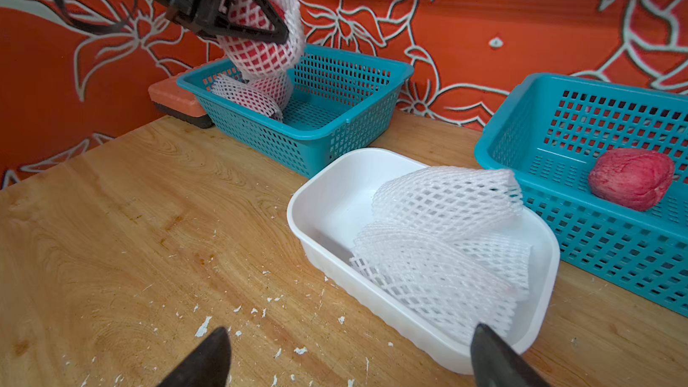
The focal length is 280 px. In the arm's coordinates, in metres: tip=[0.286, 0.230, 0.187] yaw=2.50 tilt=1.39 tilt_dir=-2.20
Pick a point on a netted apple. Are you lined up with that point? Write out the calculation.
Netted apple: pixel (263, 51)
Going straight down, the gripper lands: below the picture
Gap right in the picture: about -0.101 m
Gap up in the picture: about 0.282 m
Picture right, in the arm's axes = (cos(yaw), sin(yaw)) = (cos(2.50), sin(2.50)) = (-0.801, 0.598)
Picture up, in the arm's axes = (-sin(yaw), cos(yaw)) = (-0.598, -0.801)
Move = gap right * picture right + gap up * picture up = -0.101 * (-0.801, 0.598) + 0.282 * (-0.598, -0.801) = (-0.088, -0.286) m
New position = tip + move = (0.286, 0.230) + (-0.088, -0.286) = (0.198, -0.056) m
Length of the move = sqrt((-0.088)^2 + (-0.286)^2) = 0.299 m
Lined up (within 0.02 m)? 0.299 >= 0.02, so no
